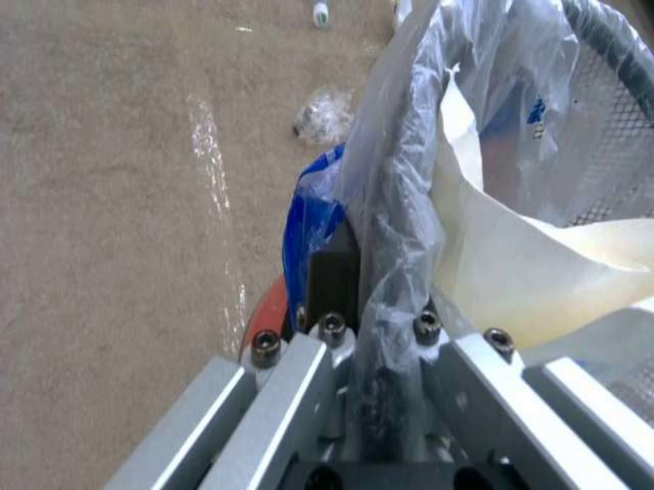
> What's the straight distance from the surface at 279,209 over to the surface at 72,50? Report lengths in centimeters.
35.1
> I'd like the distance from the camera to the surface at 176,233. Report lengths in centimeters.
47.4
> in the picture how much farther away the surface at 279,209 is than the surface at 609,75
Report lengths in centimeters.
41.8
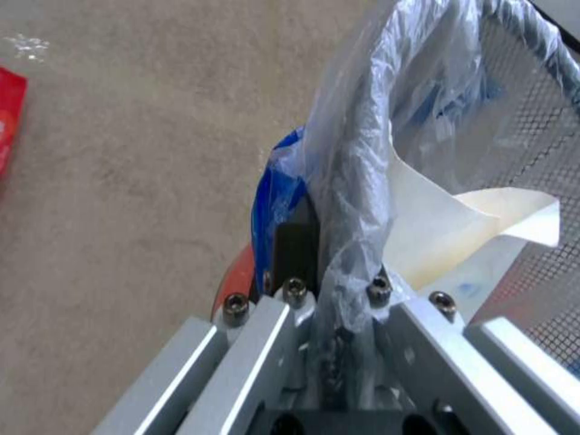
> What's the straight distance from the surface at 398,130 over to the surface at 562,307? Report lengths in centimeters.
13.5
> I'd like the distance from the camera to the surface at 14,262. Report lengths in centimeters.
38.0
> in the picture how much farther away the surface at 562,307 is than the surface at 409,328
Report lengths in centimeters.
10.5
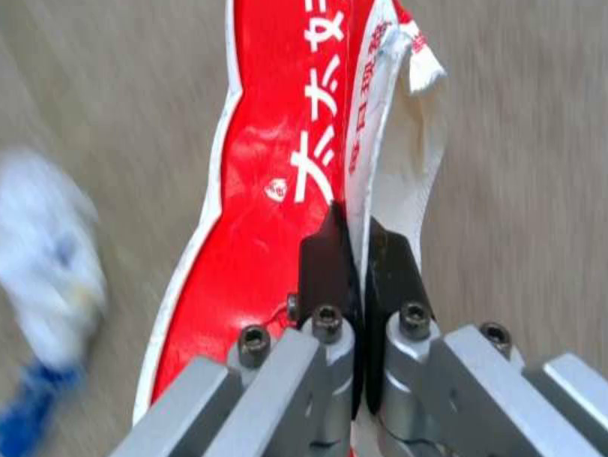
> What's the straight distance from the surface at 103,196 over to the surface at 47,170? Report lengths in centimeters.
4.6
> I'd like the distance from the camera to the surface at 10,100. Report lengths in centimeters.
43.6
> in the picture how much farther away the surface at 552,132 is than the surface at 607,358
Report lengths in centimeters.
5.8
